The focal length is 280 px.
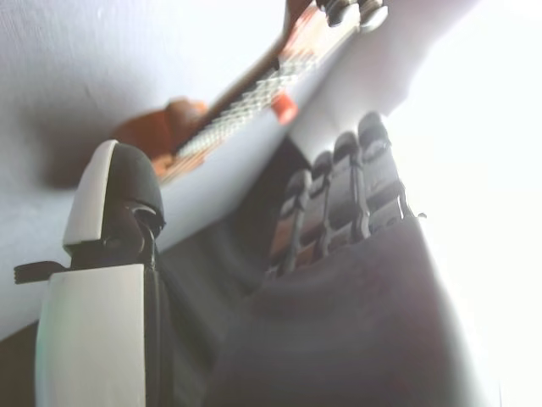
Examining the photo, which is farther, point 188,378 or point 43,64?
point 188,378

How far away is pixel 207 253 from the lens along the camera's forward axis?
79.2 centimetres

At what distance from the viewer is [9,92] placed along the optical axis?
168mm

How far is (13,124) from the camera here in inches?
7.29

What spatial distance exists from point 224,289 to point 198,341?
6.02 inches

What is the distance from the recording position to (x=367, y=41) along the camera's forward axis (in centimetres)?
40.3

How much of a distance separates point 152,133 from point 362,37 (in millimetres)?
353

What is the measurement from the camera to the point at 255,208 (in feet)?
2.747

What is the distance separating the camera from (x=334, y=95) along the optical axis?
1.600 ft

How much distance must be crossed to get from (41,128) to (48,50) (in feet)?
0.216

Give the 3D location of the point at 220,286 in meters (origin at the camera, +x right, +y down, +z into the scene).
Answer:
(-0.199, 0.200, 0.801)

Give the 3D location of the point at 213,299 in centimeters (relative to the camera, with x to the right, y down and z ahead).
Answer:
(-21.6, 23.6, 79.3)

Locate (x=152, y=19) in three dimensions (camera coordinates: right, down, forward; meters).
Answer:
(-0.095, -0.137, 0.192)

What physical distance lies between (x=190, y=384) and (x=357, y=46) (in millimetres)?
866

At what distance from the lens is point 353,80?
17.88 inches

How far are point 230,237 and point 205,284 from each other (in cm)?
14.8

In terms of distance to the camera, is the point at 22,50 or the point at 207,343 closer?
the point at 22,50

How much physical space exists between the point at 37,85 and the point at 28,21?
4.4 cm

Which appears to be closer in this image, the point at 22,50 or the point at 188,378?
the point at 22,50

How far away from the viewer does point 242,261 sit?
0.824m

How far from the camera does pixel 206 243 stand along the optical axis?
31.18 inches
